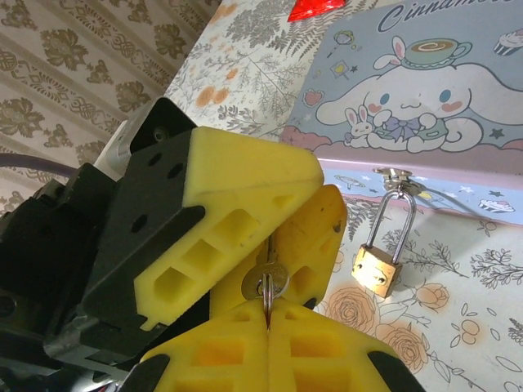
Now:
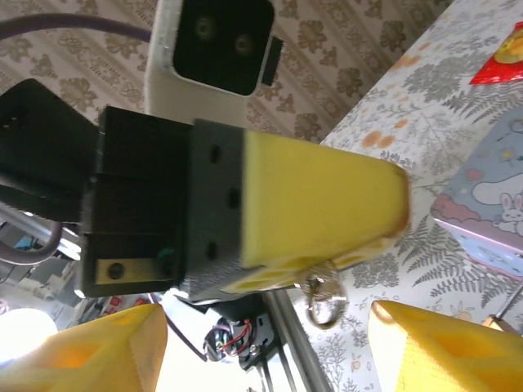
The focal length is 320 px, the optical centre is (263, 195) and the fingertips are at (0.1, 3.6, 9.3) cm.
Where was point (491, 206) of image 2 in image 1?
[338, 125]
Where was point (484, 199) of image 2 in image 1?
[329, 120]
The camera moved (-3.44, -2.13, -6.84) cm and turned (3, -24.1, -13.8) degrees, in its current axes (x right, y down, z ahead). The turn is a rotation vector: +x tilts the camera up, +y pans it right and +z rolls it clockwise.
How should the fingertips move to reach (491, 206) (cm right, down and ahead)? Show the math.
In image 1: (338, 125)
Lens distortion: small
Without the rotation = (338, 125) rotated by (-3, 24.1, 13.8) degrees = (521, 171)
Parallax in y = 171 - 206 = -35 px
Pixels from centre = 171 - 195 = -24 px
Depth = (focal length × move down - pixels from centre × move ahead) / parallax = (320 × (-2.13) - (-24) × (-6.84)) / (-35) = (-681.6 - 164.16) / (-35) = -845.76 / (-35) = 24.2 cm
Right of the camera ≈ 17.5 cm
Down from the camera ≈ 0.8 cm
From the fingertips = (right, down, depth) - fingertips = (17.5, 0.8, 24.2) - (0.1, 3.6, 9.3) = (17.4, -2.8, 14.9) cm
Would closing now pinch that exact spot? no
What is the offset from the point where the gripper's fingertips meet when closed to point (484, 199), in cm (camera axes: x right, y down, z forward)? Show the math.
In image 1: (329, 120)
Lens distortion: small
Without the rotation = (329, 120) rotated by (-3, 24.1, 13.8) degrees = (509, 163)
Parallax in y = 163 - 199 = -36 px
Pixels from centre = 163 - 195 = -32 px
Depth = (focal length × move down - pixels from centre × move ahead) / parallax = (320 × (-2.13) - (-32) × (-6.84)) / (-36) = (-681.6 - 218.88) / (-36) = -900.48 / (-36) = 25.0 cm
Right of the camera = (x - centre x) × depth / focal length = (484 - 263) × 25.0 / 320 = 17.3 cm
Down from the camera = (y - centre y) × depth / focal length = (199 - 195) × 25.0 / 320 = 0.3 cm
From the fingertips = (right, down, depth) - fingertips = (17.3, 0.3, 25.0) - (0.1, 3.6, 9.3) = (17.2, -3.3, 15.7) cm
Would closing now pinch that exact spot? no
